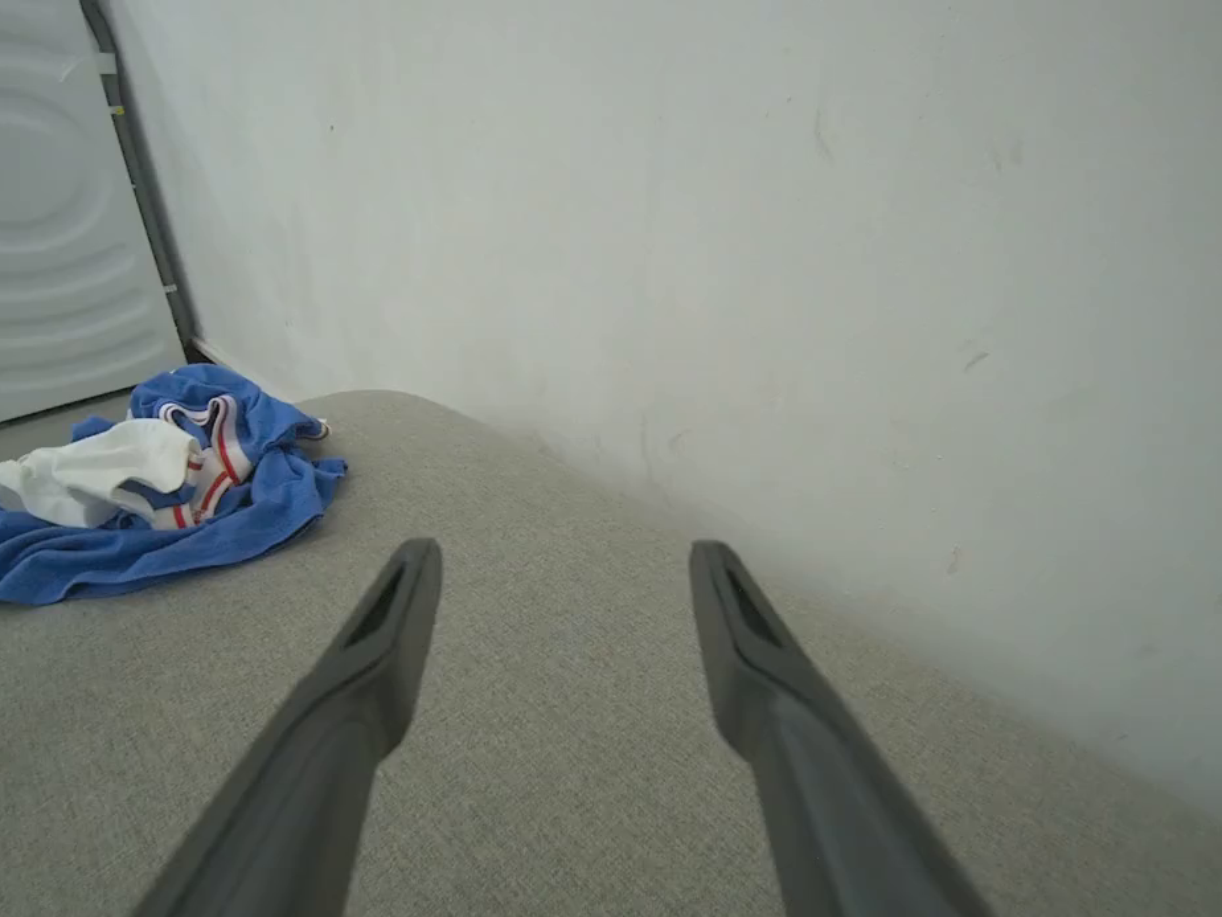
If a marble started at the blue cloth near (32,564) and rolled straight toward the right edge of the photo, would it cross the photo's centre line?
yes

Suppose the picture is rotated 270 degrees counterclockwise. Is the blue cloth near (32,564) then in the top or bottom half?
top

